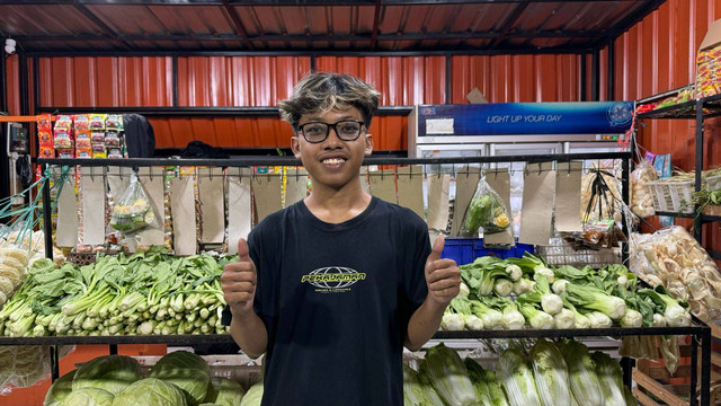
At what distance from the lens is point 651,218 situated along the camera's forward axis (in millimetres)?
4875

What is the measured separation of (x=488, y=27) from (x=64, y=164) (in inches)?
208

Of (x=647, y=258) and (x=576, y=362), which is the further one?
(x=647, y=258)

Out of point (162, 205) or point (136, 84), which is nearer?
point (162, 205)

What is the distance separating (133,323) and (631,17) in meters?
6.56

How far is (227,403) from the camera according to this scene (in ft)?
7.55

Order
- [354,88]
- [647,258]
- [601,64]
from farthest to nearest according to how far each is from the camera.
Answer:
1. [601,64]
2. [647,258]
3. [354,88]

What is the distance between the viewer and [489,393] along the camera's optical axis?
7.49ft

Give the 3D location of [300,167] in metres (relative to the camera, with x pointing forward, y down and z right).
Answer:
(2.46, -0.22, -0.38)

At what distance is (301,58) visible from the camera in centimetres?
611

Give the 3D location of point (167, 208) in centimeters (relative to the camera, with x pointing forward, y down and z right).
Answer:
(260, 3, -128)

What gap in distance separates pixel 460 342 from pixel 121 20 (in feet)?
19.1

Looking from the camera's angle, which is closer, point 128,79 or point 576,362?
point 576,362

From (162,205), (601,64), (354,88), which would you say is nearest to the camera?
(354,88)

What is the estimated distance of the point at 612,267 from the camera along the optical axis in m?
2.40

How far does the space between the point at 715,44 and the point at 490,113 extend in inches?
88.0

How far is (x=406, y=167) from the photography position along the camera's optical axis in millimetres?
2395

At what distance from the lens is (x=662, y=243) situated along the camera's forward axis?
10.5 ft

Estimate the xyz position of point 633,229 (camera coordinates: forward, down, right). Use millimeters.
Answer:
(3408, 230, 2368)

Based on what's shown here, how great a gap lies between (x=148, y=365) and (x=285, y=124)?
4196 mm

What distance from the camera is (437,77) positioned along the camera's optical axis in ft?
20.1

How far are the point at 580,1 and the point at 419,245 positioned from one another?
4.90 meters

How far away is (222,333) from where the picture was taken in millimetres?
1987
